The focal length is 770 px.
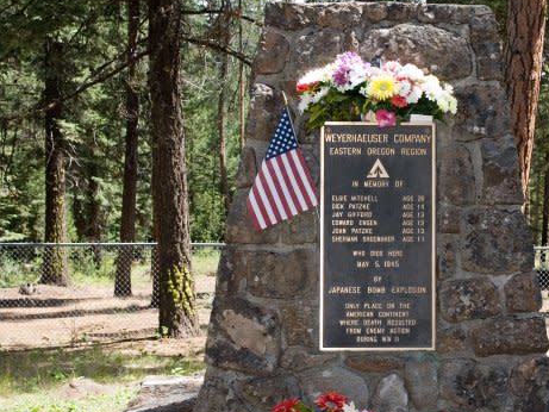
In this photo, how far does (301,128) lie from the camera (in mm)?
4606

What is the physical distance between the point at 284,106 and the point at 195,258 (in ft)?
78.1

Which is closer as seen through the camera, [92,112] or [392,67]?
[392,67]

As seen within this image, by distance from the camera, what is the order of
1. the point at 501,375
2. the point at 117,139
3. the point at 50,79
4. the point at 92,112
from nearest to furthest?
1. the point at 501,375
2. the point at 50,79
3. the point at 92,112
4. the point at 117,139

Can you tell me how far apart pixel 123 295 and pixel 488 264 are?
1327 cm

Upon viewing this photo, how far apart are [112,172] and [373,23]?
22.1 metres

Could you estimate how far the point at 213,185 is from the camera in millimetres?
40109

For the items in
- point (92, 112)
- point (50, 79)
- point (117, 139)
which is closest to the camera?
point (50, 79)

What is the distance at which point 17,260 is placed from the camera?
2163 centimetres

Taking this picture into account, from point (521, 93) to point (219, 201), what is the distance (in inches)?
1272

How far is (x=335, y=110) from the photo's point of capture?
450 centimetres

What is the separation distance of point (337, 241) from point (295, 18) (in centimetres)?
138

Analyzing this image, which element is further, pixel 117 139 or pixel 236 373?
pixel 117 139

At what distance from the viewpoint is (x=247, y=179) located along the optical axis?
457 centimetres

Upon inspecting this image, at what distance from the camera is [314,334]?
14.8 ft

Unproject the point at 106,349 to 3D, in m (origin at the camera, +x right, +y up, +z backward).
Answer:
(-2.28, -1.96, -10.63)

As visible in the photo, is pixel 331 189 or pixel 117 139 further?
pixel 117 139

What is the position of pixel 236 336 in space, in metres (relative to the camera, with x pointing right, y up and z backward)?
(-0.22, -0.77, -4.53)

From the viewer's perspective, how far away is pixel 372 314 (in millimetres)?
4449

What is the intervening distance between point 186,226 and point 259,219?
6.05 metres

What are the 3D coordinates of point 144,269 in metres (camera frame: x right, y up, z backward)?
(-3.85, -1.91, -23.21)

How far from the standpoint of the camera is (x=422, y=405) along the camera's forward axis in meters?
4.44

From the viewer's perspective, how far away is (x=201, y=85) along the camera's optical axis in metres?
15.3
